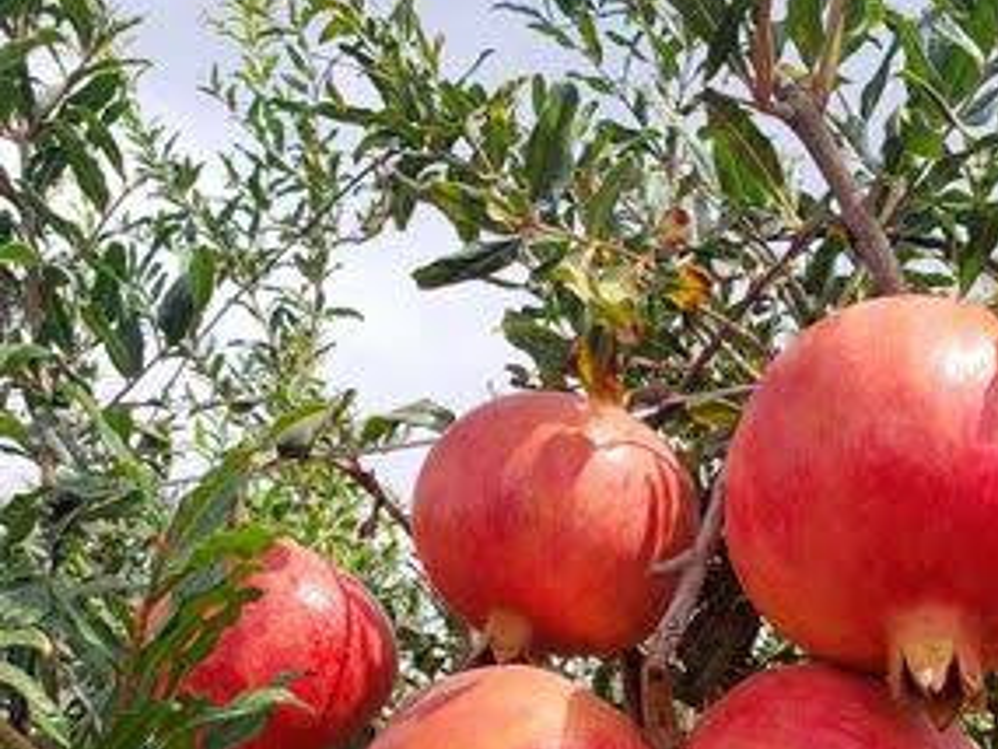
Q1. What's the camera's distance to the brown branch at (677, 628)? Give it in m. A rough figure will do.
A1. 0.73 m

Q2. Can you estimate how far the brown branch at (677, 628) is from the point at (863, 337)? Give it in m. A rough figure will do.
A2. 0.11 m

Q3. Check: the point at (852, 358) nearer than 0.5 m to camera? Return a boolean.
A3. false

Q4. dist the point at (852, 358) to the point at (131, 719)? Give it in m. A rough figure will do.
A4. 0.21 m

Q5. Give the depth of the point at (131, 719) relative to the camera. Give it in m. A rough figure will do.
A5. 0.70 m

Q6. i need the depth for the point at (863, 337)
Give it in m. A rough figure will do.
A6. 0.68 m

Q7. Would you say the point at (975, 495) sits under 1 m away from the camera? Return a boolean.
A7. true

